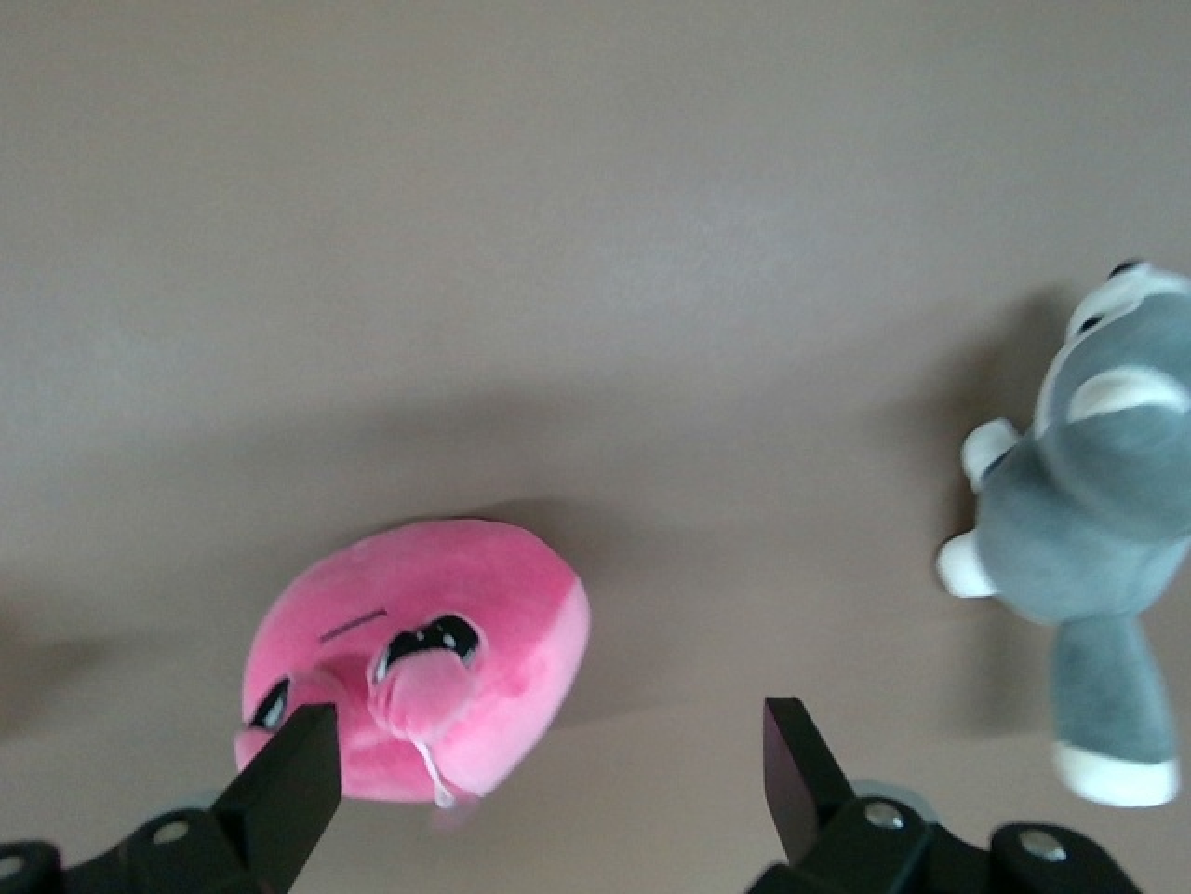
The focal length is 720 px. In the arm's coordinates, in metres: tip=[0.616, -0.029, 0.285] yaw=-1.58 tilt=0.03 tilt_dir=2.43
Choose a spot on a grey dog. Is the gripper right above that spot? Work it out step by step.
Grey dog: pixel (1098, 541)
Spot straight below the gripper: (588, 479)
Gap right in the picture ≈ 0.261 m
Gap up in the picture ≈ -0.018 m
Picture right, in the arm's axes = (cos(yaw), sin(yaw)) = (cos(-1.58), sin(-1.58)) = (-0.009, -1.000)
Picture up, in the arm's axes = (-sin(yaw), cos(yaw)) = (1.000, -0.009)
Move = gap right · picture right + gap up · picture up = 0.261 · (-0.009, -1.000) + (-0.018) · (1.000, -0.009) = (-0.020, -0.261) m
Target = tip + move = (0.616, -0.029) + (-0.020, -0.261) = (0.596, -0.290) m
Length of the move = √((-0.020)² + (-0.261)²) = 0.262 m
Lined up (within 0.02 m)? 0.262 ≥ 0.02, so no
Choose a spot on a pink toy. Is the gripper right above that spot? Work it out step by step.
Pink toy: pixel (428, 652)
Spot straight below the gripper: (588, 479)
Gap right in the picture ≈ -0.058 m
Gap up in the picture ≈ -0.036 m
Picture right, in the arm's axes = (cos(yaw), sin(yaw)) = (cos(-1.58), sin(-1.58)) = (-0.009, -1.000)
Picture up, in the arm's axes = (-sin(yaw), cos(yaw)) = (1.000, -0.009)
Move = gap right · picture right + gap up · picture up = -0.058 · (-0.009, -1.000) + (-0.036) · (1.000, -0.009) = (-0.035, 0.058) m
Target = tip + move = (0.616, -0.029) + (-0.035, 0.058) = (0.581, 0.029) m
Length of the move = √((-0.035)² + 0.058²) = 0.068 m
Lined up (within 0.02 m)? 0.068 ≥ 0.02, so no
